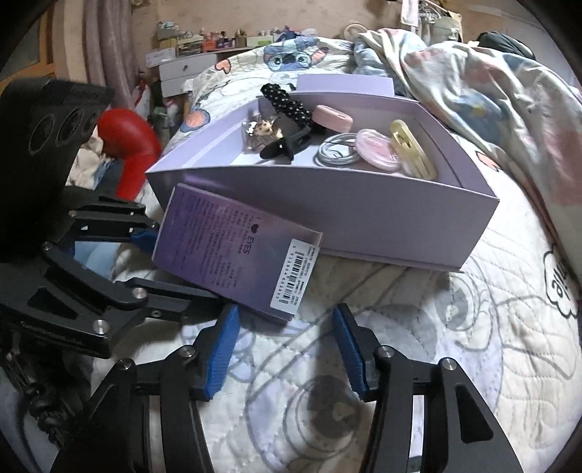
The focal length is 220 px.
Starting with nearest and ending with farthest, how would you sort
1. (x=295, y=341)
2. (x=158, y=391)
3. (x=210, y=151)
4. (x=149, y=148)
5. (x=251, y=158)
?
(x=158, y=391)
(x=295, y=341)
(x=210, y=151)
(x=251, y=158)
(x=149, y=148)

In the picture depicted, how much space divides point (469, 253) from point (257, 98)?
30.8 cm

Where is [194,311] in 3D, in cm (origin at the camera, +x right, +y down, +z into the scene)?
(-5.1, 3.5, 11.4)

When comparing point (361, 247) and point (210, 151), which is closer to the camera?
point (361, 247)

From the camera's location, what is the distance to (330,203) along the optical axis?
0.110 metres

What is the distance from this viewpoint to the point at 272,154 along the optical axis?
22.4 cm

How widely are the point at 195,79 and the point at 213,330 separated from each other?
0.723 meters

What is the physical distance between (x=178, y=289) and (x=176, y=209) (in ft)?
0.152

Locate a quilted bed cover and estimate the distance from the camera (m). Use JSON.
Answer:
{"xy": [418, 346], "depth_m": 0.104}

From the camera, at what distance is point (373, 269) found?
0.423 feet

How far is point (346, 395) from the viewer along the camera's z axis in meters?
0.092

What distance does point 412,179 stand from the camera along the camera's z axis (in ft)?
0.281

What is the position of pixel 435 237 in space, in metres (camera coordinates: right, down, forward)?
(0.082, -0.006, 0.103)

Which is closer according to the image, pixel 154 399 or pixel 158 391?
pixel 158 391

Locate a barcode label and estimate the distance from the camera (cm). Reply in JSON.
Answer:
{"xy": [295, 276], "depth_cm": 11.4}

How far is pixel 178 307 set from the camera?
101 millimetres

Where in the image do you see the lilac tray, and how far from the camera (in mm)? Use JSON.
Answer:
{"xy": [364, 218], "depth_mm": 111}

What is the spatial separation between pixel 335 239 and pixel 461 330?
0.105 metres

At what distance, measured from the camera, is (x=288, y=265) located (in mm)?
115

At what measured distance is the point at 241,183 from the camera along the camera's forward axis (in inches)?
4.54
